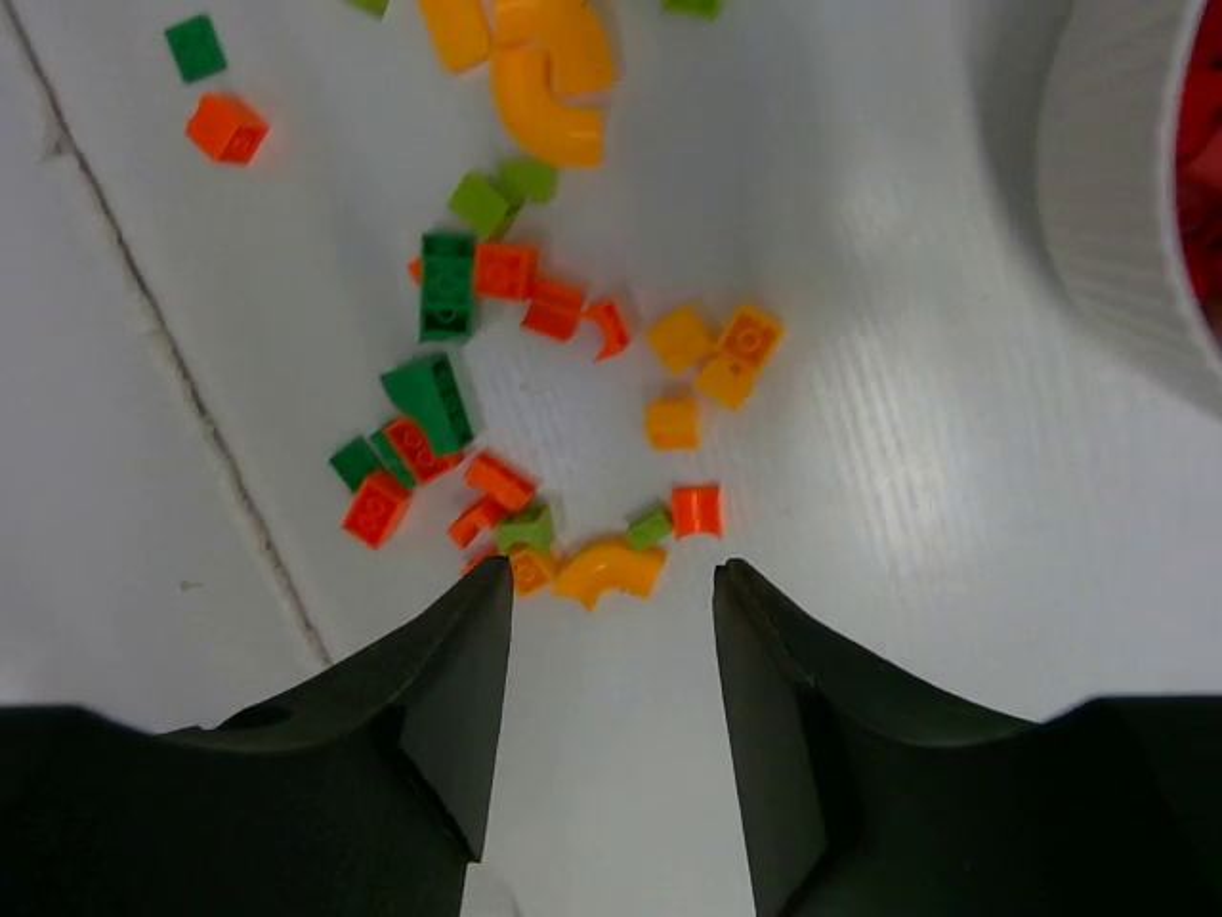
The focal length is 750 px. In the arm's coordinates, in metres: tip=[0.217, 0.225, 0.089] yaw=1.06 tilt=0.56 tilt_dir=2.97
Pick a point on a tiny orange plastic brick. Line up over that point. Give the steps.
Tiny orange plastic brick: pixel (608, 564)
Spot straight below the gripper: (676, 437)
Gap right in the picture ≈ -0.024 m
Gap up in the picture ≈ -0.049 m
Picture right, in the arm's axes = (cos(yaw), sin(yaw)) = (cos(1.06), sin(1.06)) = (0.489, 0.872)
Picture up, in the arm's axes = (-sin(yaw), cos(yaw)) = (-0.872, 0.489)
Move = gap right * picture right + gap up * picture up = -0.024 * (0.489, 0.872) + (-0.049) * (-0.872, 0.489) = (0.031, -0.045) m
Target = tip + move = (0.217, 0.225) + (0.031, -0.045) = (0.248, 0.180) m
Distance to move = sqrt(0.031^2 + (-0.045)^2) = 0.055 m
Already lined up (within 0.02 m)? 0.055 >= 0.02, so no
